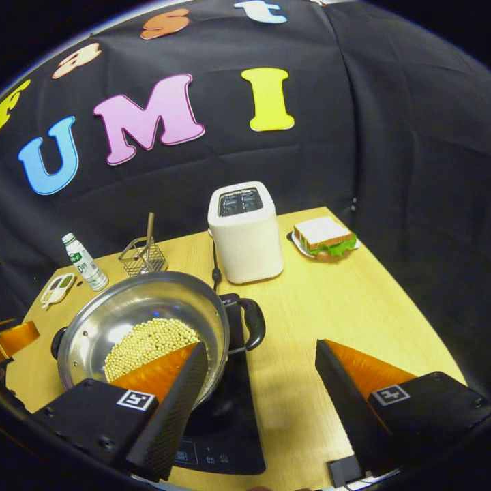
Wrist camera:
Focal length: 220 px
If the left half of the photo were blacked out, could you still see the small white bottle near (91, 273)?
No.
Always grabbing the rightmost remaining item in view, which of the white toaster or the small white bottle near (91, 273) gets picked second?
The small white bottle.
